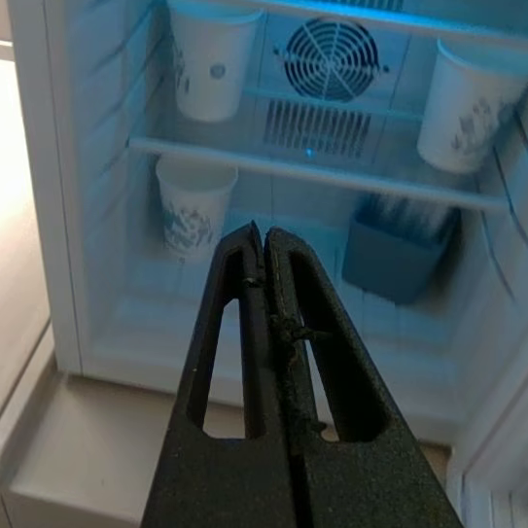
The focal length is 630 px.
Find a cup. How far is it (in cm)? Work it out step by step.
Location: (482, 74)
Edge pixels: (427, 99), (510, 116)
Apparent size = √((510 - 427)² + (116 - 99)²) = 85 px
True size ≈ 5.9 cm
Distance = focal length × true size / apparent size = 630 × 5.9 / 85 = 43.7 cm
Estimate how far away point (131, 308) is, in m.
0.56
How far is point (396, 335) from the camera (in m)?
0.56
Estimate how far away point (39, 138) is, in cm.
39.3
